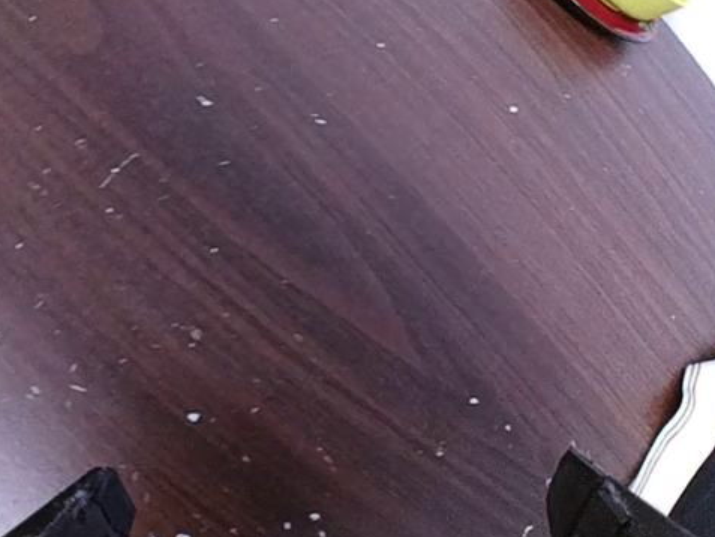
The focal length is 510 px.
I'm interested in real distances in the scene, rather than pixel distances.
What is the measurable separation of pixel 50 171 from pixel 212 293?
0.240 ft

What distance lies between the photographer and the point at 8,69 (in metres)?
0.153

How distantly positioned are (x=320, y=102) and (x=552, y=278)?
0.443ft

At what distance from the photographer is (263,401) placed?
0.166 metres

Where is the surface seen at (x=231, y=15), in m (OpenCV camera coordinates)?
(-0.055, -0.110, 0.198)

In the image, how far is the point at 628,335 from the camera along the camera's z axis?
24.7cm

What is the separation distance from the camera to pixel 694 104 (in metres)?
0.362

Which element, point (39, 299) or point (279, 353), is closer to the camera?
point (39, 299)

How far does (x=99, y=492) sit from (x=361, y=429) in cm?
10.8

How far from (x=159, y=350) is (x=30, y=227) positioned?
0.202 feet

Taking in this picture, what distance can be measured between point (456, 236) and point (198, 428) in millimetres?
129

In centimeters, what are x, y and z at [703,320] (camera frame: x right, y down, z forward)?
(23.0, 3.8, 28.4)

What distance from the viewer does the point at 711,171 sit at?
34.1 centimetres

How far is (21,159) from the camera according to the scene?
5.90 inches

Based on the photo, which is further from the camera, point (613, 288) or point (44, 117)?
point (613, 288)

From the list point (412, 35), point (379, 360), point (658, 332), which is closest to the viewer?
point (379, 360)

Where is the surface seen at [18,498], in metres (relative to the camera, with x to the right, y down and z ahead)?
(-0.106, 0.076, 0.125)

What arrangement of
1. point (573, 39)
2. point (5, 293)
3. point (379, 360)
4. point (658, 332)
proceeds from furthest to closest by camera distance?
point (573, 39)
point (658, 332)
point (379, 360)
point (5, 293)

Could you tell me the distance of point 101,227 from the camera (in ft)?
0.517

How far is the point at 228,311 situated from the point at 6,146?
0.334 feet

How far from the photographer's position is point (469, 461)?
0.629 feet

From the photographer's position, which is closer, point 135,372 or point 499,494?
point 135,372

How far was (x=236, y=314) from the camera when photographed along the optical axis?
0.170 metres
